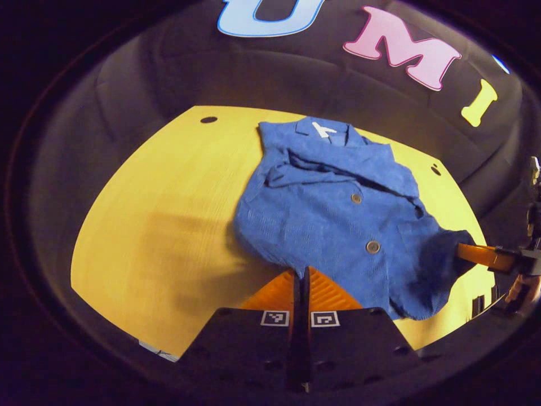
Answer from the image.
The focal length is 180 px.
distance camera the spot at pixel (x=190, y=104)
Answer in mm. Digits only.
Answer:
543
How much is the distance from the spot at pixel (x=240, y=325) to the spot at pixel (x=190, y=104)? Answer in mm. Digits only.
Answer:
744
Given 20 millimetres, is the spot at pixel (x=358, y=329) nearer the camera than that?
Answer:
No
